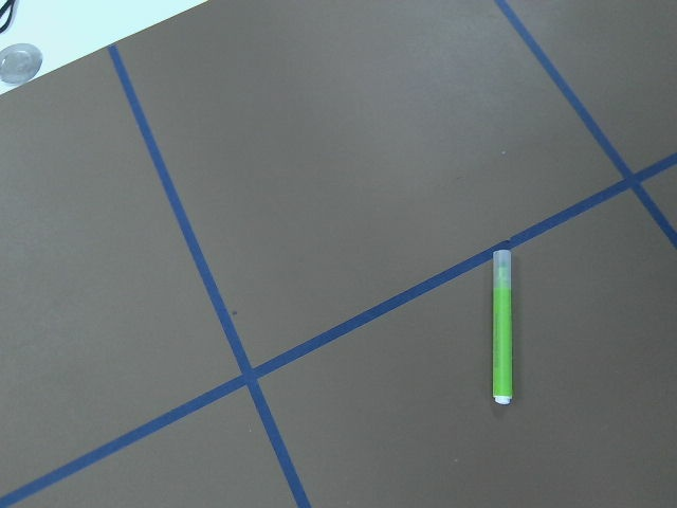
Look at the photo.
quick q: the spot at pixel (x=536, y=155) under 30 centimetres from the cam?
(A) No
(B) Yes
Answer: A
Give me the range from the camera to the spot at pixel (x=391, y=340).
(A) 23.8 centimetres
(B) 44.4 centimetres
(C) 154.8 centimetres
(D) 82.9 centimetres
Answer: B
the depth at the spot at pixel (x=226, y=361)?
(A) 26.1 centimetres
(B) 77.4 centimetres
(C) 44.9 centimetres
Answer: C
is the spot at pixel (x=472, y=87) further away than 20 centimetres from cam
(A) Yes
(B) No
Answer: A
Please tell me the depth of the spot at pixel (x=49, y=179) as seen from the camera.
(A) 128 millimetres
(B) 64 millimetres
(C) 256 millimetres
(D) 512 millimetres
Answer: D
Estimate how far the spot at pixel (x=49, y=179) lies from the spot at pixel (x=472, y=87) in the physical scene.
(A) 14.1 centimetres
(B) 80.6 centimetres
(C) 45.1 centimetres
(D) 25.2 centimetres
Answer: C
